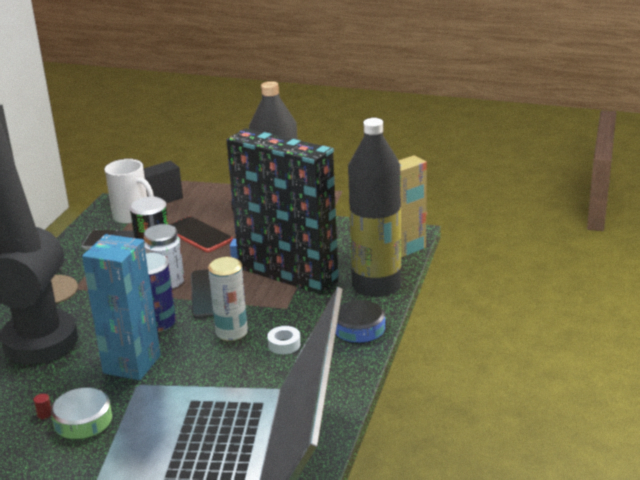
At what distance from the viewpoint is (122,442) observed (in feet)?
4.817

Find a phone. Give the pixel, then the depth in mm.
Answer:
(201, 234), 2008 mm

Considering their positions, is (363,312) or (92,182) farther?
(92,182)

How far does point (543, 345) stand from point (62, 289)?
1.391 m

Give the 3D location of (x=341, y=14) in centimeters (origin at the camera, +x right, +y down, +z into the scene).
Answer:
(9.0, -94.7, 432.0)

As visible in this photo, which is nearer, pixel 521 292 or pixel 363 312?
pixel 363 312

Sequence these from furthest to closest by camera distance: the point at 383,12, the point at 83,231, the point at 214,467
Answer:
1. the point at 383,12
2. the point at 83,231
3. the point at 214,467

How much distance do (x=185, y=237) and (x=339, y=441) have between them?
2.208 ft

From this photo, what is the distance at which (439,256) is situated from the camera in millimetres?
3172

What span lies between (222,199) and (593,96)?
2.404m

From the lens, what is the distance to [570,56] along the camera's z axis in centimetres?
407.4

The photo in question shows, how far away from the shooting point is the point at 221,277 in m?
1.636

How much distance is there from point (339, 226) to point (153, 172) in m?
0.405

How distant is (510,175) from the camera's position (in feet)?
11.961

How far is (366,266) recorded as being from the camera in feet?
5.813

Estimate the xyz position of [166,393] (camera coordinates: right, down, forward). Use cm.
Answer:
(-23.3, 23.3, 156.4)

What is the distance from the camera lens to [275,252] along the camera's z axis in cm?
182.9

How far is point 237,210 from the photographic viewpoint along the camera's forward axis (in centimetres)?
183.6
